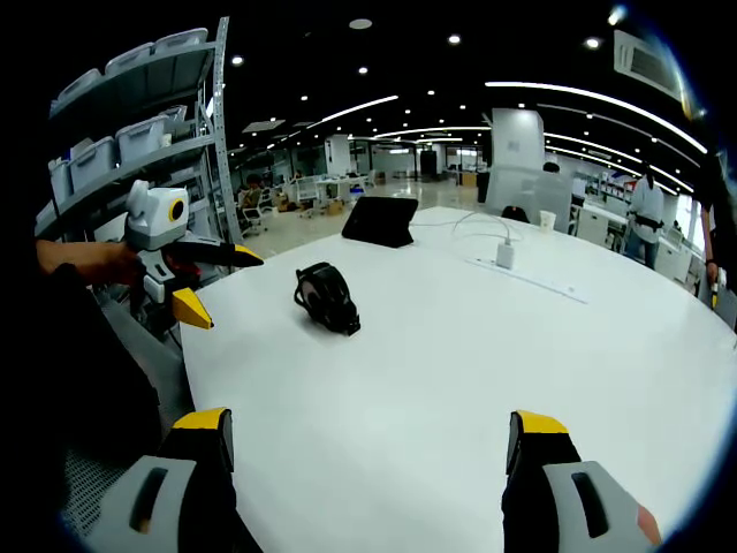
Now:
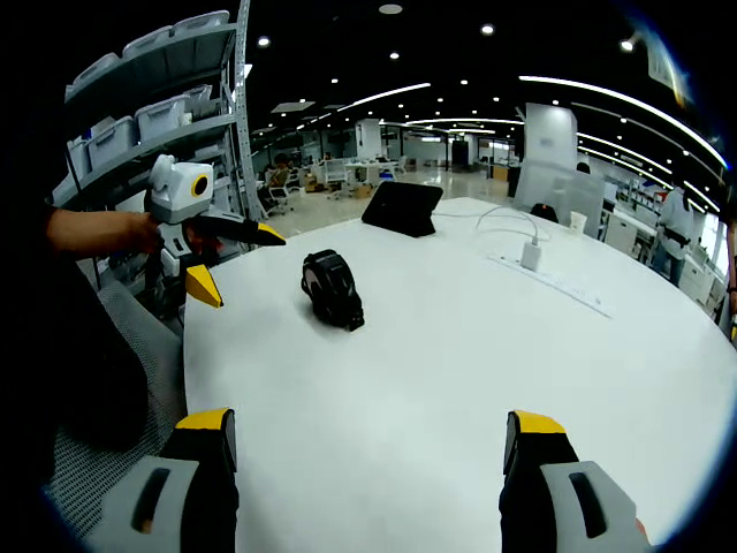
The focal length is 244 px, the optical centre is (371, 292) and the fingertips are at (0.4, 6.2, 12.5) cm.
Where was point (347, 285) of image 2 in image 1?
[343, 293]
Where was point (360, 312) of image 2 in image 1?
[356, 318]
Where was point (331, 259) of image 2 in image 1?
[326, 271]
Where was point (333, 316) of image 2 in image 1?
[331, 323]
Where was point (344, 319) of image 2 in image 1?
[342, 325]
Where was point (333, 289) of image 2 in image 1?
[331, 297]
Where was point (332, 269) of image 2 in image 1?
[328, 279]
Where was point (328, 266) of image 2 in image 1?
[325, 277]
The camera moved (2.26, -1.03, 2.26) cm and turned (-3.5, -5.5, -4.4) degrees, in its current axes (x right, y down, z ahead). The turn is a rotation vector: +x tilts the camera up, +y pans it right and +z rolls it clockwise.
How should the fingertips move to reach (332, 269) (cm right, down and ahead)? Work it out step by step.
In image 1: (328, 279)
Lens distortion: small
Corrected for the turn = (328, 279) rotated by (3.5, 5.5, 4.4) degrees = (353, 262)
Disparity in x = 353 - 332 = 21 px
Pixels from centre = 353 - 371 = -18 px
Depth = (focal length · move right - pixels from centre · move ahead) / disparity = (244 · 2.26 - (-18) · 2.26) / 21 = (551.44 - (-40.68)) / 21 = 592.12 / 21 = 28.2 cm
Right of the camera = (x - centre x) · depth / focal length = (332 - 371) · 28.2 / 244 = -4.5 cm
Down from the camera = (y - centre y) · depth / focal length = (269 - 292) · 28.2 / 244 = -2.7 cm
Offset = (right, down, depth) - fingertips = (-4.5, -2.7, 28.2) - (0.4, 6.2, 12.5) = (-4.9, -8.9, 15.7) cm
Between the fingers? no
